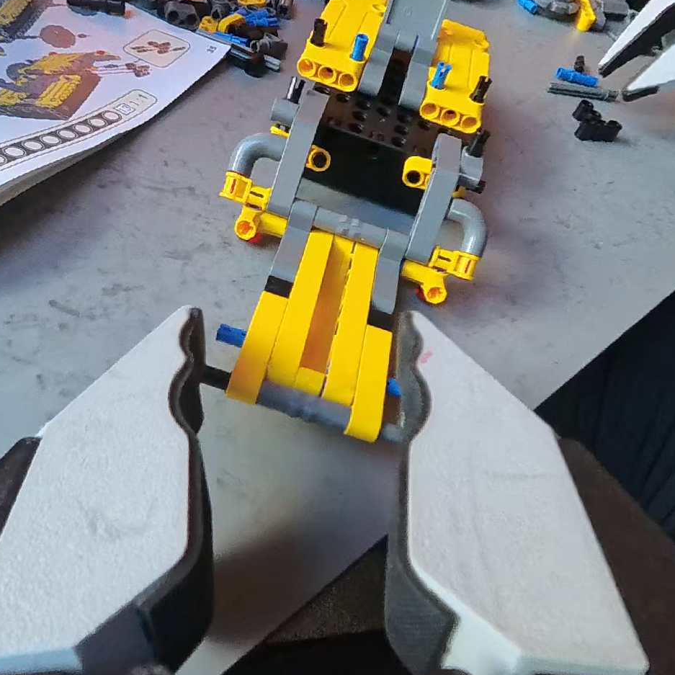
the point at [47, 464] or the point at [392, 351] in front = The point at [47, 464]
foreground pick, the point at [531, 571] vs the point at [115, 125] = The point at [531, 571]
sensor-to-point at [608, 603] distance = 0.068 m
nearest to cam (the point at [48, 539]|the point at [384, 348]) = The point at [48, 539]
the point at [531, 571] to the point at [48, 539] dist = 0.061 m
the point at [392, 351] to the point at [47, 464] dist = 0.108 m
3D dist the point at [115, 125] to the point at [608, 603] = 0.213 m
